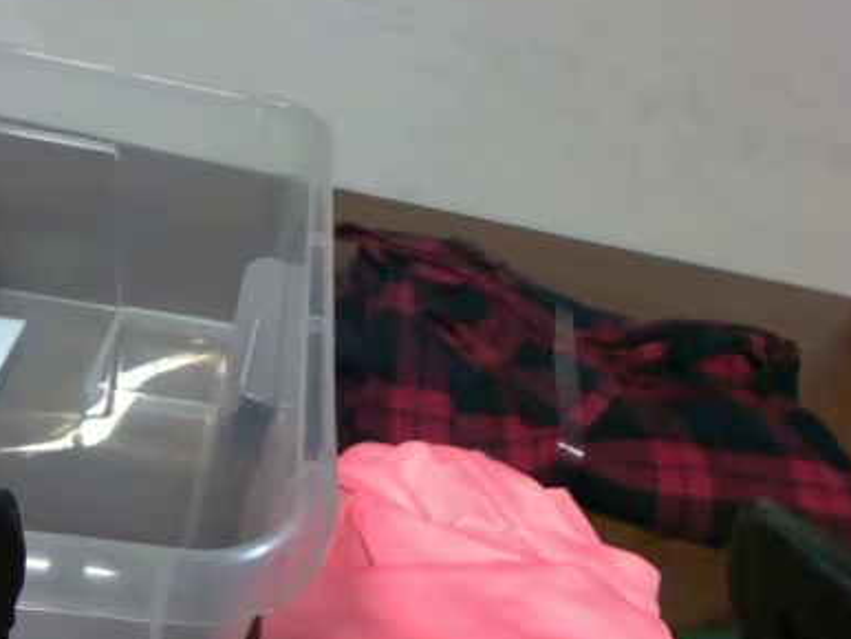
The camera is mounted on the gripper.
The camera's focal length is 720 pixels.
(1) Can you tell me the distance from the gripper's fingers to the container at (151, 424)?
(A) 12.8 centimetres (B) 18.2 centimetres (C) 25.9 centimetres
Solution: C
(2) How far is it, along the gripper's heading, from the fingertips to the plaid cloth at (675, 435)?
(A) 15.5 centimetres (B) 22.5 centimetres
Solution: B
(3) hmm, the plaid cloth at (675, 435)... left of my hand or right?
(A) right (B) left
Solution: A
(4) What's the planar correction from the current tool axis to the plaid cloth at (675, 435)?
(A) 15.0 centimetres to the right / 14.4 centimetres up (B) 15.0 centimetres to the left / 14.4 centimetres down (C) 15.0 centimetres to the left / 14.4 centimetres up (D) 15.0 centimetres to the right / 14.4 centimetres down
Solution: D
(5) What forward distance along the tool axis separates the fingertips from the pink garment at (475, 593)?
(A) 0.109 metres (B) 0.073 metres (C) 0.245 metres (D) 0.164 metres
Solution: A
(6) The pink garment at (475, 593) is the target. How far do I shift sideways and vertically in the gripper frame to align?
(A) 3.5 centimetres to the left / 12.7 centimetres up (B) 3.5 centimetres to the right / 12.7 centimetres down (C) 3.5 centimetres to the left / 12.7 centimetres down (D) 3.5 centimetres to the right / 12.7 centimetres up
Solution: B
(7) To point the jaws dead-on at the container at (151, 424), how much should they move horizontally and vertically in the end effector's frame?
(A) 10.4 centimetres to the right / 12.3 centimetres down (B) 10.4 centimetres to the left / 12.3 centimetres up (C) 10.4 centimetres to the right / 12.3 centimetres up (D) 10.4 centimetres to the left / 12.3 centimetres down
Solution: D
